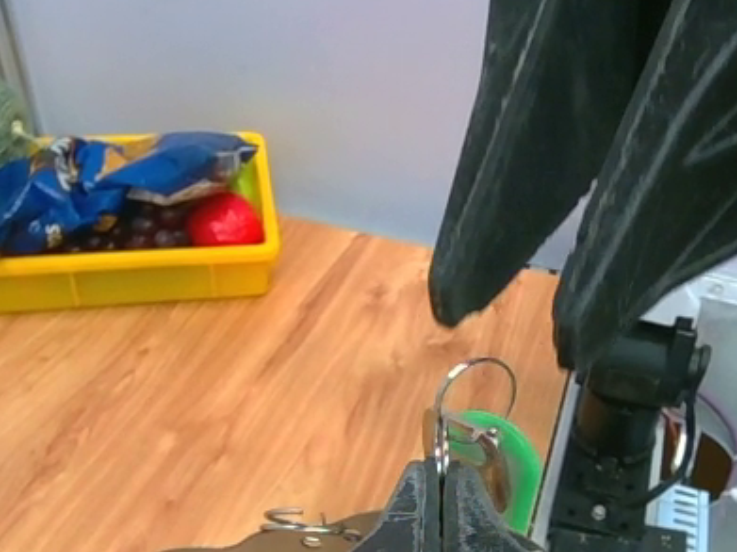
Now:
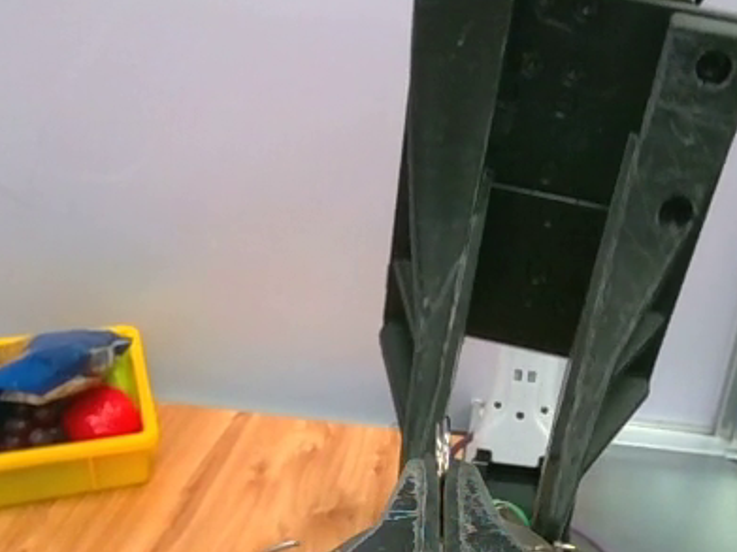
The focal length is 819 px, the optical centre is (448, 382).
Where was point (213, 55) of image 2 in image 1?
out of view
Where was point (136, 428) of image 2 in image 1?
[258, 239]
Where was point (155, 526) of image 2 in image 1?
[271, 339]
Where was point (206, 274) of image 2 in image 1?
[336, 83]
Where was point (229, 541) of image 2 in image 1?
[342, 362]
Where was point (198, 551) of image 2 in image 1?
[312, 368]
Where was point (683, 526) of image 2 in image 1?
out of view
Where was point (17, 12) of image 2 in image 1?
out of view
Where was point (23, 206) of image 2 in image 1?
out of view
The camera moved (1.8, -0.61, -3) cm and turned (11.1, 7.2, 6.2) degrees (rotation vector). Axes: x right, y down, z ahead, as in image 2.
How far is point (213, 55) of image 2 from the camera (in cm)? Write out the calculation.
Same point in image 1: out of view, so can't triangulate
Estimated depth ~ 81.1 cm
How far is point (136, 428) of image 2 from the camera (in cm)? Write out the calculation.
Same point in image 1: (258, 239)
Lens distortion: small
Without the rotation = (258, 239) rotated by (-11.1, -7.2, -6.2) degrees = (143, 424)
Shift in x = 143 - 136 = 7 px, too small to triangulate
Estimated depth ~ 79.2 cm
